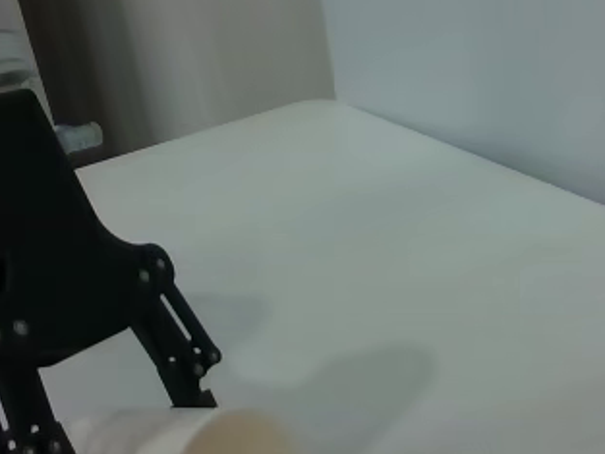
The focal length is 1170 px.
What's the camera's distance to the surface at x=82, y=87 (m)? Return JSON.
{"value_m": 2.041}
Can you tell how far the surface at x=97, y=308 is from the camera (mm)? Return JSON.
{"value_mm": 386}
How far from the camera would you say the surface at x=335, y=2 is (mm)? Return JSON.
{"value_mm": 929}
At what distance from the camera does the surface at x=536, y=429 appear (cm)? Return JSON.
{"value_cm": 49.2}
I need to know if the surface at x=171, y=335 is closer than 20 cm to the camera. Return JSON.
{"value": false}
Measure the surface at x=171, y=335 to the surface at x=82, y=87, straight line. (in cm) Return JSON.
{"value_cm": 167.5}
